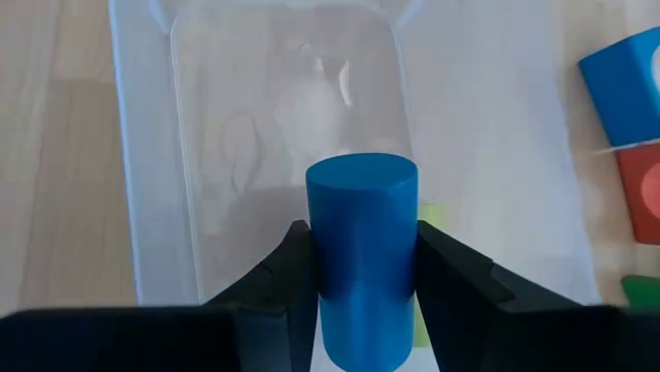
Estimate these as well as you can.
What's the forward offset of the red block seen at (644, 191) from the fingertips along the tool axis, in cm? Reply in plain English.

In the gripper's forward direction, the gap from the tips to the red block seen at (644, 191) measures 9.2 cm.

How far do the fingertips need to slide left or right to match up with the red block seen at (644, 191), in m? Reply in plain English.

Centering the tool tip on the red block seen at (644, 191) calls for a sideways translation of 0.177 m right.

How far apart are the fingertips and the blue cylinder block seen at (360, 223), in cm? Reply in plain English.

The straight-line distance between the gripper tips and the blue cylinder block seen at (360, 223) is 2.9 cm.

